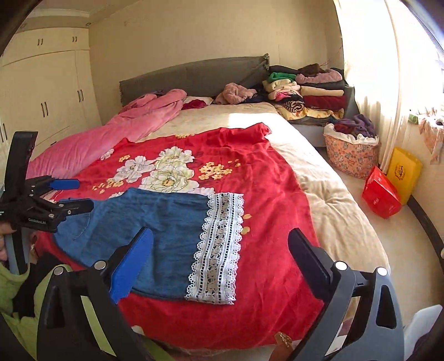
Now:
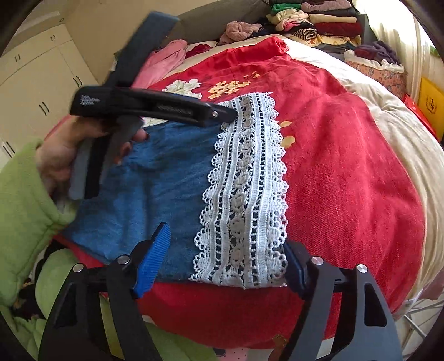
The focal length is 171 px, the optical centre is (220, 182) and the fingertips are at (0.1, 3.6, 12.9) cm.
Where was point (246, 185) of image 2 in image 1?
[218, 254]
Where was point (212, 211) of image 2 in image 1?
[199, 264]
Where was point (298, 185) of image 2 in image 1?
[245, 257]
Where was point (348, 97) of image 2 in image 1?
[297, 197]
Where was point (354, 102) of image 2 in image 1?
[299, 202]
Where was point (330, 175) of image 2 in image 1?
[264, 253]
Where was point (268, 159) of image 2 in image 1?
[231, 242]
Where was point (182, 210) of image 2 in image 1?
[181, 261]
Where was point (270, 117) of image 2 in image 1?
[238, 213]
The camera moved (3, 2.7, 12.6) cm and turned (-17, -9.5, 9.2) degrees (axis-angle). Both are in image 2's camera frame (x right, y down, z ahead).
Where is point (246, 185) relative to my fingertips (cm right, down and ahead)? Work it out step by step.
Same point in image 1: (218, 254)
Lens distortion: too large to triangulate
Depth ≈ 12.2 cm
Right of the camera = (x - centre x) * depth / focal length = (246 - 220) * 12.2 / 171 = 1.9 cm
Down from the camera = (y - centre y) * depth / focal length = (185 - 182) * 12.2 / 171 = 0.2 cm
From the fingertips = (right, down, depth) - fingertips = (1.9, 0.2, 12.2) - (0.1, 3.6, 12.9) = (1.8, -3.4, -0.7) cm
Between the fingers? no
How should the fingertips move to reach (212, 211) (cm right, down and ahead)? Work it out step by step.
Same point in image 1: (199, 264)
Lens distortion: too large to triangulate
Depth ≈ 13.1 cm
Right of the camera = (x - centre x) * depth / focal length = (212 - 220) * 13.1 / 171 = -0.6 cm
Down from the camera = (y - centre y) * depth / focal length = (211 - 182) * 13.1 / 171 = 2.2 cm
From the fingertips = (right, down, depth) - fingertips = (-0.6, 2.2, 13.1) - (0.1, 3.6, 12.9) = (-0.7, -1.4, 0.2) cm
Between the fingers? maybe
